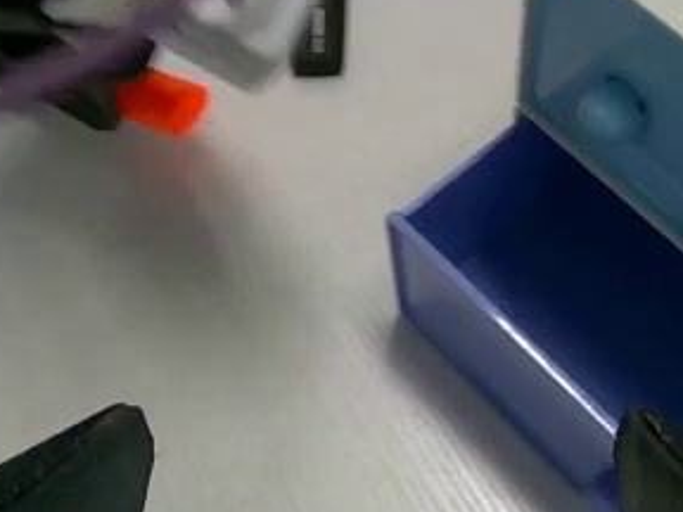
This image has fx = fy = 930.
**Question:** Between the spot at column 297, row 323 and the blue-purple drawer near column 480, row 337, how far is it? Measure in inches.
**Answer:** about 3.6 in

**Question:** Of the blue-purple drawer near column 480, row 337 and the spot at column 72, row 245, which one is farther from the camera?
**Answer:** the spot at column 72, row 245

**Question:** How far does the camera sit from the spot at column 428, row 91? Measure in inches.
**Answer:** about 16.6 in

**Question:** What's the straight distance from the spot at column 480, row 193 over to the spot at column 439, row 354? Measure in inches.
**Answer:** about 2.7 in

**Question:** Give me the range from the camera to the spot at column 297, row 323. Measure in inches.
**Answer:** about 14.7 in

**Question:** Tell me how far into the scene the spot at column 480, row 193 sits, measured from the camera. Measure in inches.
**Answer:** about 13.1 in

**Question:** What depth does the camera see the spot at column 190, row 271 at? Measure in inches.
**Answer:** about 15.4 in

